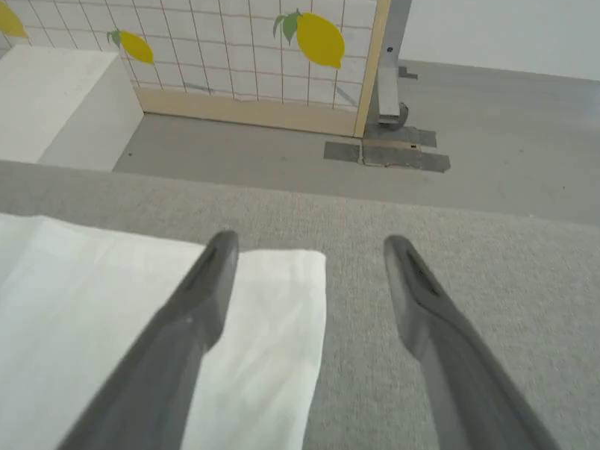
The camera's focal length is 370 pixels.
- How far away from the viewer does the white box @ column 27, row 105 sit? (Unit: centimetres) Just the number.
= 59.6
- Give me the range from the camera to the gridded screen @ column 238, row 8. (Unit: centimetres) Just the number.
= 57.4
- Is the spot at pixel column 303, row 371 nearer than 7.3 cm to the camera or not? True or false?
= false
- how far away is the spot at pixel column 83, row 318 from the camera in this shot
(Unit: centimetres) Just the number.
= 17.1
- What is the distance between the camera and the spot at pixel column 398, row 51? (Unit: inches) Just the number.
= 30.1
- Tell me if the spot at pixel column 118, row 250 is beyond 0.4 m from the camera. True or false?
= false
